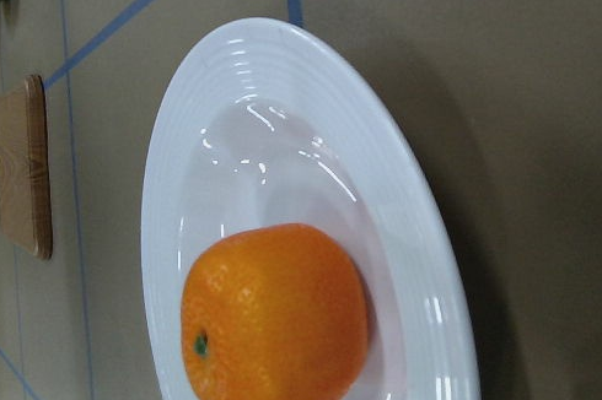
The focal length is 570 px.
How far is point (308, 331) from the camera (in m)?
0.178
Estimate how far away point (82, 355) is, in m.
0.568
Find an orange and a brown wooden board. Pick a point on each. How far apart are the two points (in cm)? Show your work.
Orange: at (272, 301), depth ≈ 17.8 cm
Brown wooden board: at (19, 112), depth ≈ 69.6 cm
Difference across the image ≈ 38.9 cm
Depth difference = 69.6 - 17.8 = 51.8 cm
Straight-line distance = √(difference across the image² + depth difference²) = √(38.9² + 51.8²) = 64.8 cm
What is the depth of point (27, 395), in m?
0.834
